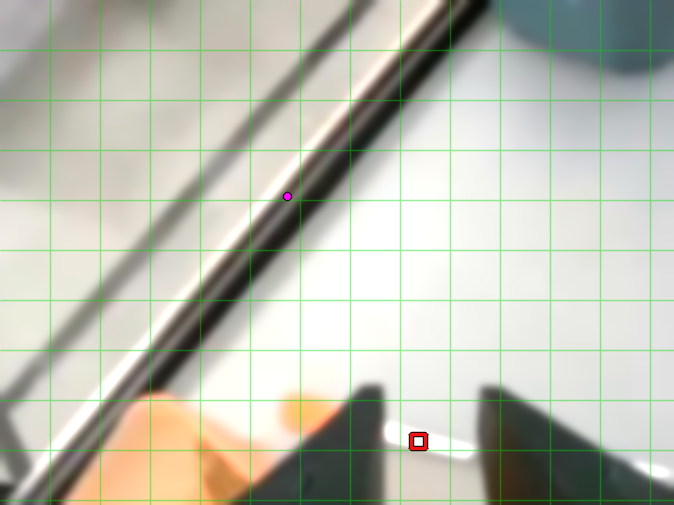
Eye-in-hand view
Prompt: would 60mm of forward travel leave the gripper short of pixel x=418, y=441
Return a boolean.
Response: true

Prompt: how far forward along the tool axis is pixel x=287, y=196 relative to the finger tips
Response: 263mm more.

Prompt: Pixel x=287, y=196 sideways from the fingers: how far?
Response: Approximately 69mm to the left.

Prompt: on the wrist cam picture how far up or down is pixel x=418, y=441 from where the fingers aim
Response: It's 103mm down.

